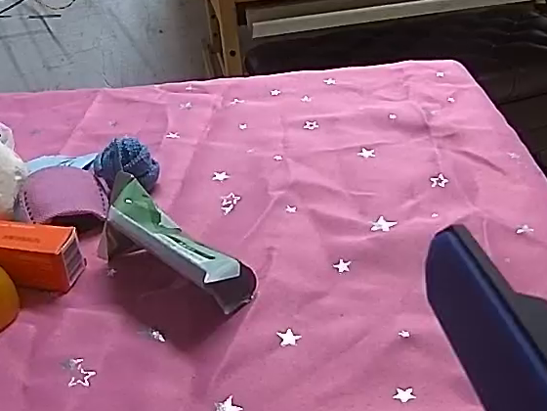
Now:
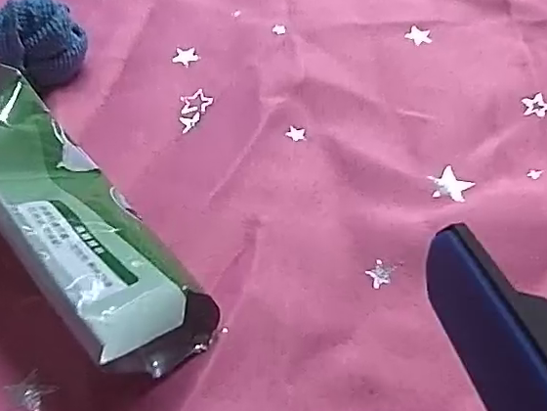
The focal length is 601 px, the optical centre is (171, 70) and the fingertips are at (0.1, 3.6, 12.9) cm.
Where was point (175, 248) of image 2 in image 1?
[232, 254]
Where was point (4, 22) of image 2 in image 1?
[110, 155]
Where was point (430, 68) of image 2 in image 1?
[374, 169]
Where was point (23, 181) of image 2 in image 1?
[146, 224]
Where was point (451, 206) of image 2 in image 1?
[383, 233]
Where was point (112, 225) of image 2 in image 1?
[199, 244]
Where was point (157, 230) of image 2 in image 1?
[216, 256]
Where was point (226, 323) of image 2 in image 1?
[260, 290]
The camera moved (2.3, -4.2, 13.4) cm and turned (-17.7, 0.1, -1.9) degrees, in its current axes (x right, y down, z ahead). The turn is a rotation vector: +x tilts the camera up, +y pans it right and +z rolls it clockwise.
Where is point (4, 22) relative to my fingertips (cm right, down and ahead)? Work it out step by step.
In image 1: (110, 155)
Lens distortion: small
Corrected for the turn = (110, 155) rotated by (17.7, -0.1, 1.9) degrees = (109, -34)
Shift in x = 109 − 4 = 105 px
Pixels from centre = 109 − 171 = -62 px
Depth = (focal length × move right − pixels from centre × move ahead) / shift = (601 × 2.3 − (-62) × 13.4) / 105 = (1382.3 − (-830.8)) / 105 = 2213.1 / 105 = 21.1 cm
Right of the camera ≈ -6.0 cm
Down from the camera ≈ -1.7 cm
Offset = (right, down, depth) − fingertips = (-6.0, -1.7, 21.1) − (0.1, 3.6, 12.9) = (-6.1, -5.3, 8.2) cm
Is that point where the fingertips would close? no
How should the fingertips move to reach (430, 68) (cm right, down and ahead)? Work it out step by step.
In image 1: (374, 169)
Lens distortion: too large to triangulate
Estimated depth ≈ 20.3 cm
Right of the camera ≈ 9.3 cm
Down from the camera ≈ -0.1 cm
Offset = (right, down, depth) − fingertips = (9.3, -0.1, 20.3) − (0.1, 3.6, 12.9) = (9.2, -3.7, 7.4) cm
Is that point where the fingertips would close? no
